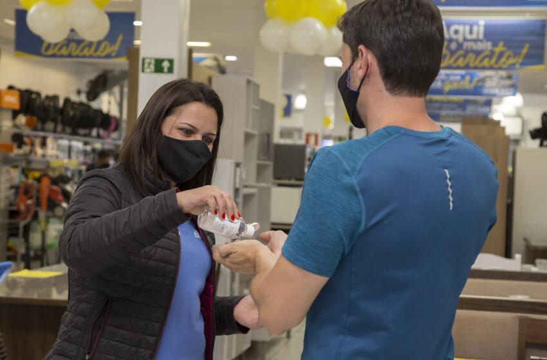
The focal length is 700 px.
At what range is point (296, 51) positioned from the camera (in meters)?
8.04

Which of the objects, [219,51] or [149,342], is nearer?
[149,342]

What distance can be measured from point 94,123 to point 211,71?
251 inches

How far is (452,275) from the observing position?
1398 mm

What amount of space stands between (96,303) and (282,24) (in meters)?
6.21

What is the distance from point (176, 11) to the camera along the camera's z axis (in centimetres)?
577

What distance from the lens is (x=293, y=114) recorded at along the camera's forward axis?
91.7ft

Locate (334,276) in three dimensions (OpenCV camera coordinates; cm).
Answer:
(12, 19, 135)

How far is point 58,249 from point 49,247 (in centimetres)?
971

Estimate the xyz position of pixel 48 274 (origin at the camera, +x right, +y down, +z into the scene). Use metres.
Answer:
(-1.58, 0.66, 4.91)

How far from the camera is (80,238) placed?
1711mm

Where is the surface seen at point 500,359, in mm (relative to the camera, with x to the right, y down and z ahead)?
(1136, 895, 3502)

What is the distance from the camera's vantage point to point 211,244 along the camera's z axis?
2180 mm

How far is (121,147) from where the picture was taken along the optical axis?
2193 millimetres

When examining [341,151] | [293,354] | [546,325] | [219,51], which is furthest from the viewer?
[219,51]

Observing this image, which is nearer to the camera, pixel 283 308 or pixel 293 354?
pixel 283 308

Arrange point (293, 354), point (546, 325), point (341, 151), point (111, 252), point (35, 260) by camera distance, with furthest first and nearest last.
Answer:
point (35, 260), point (293, 354), point (546, 325), point (111, 252), point (341, 151)

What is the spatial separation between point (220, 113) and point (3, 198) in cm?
837

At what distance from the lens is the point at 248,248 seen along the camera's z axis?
1.63 m

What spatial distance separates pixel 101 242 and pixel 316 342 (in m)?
0.60

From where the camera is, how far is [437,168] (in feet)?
4.35

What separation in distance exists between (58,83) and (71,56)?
23.3 feet

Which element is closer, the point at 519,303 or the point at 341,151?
the point at 341,151
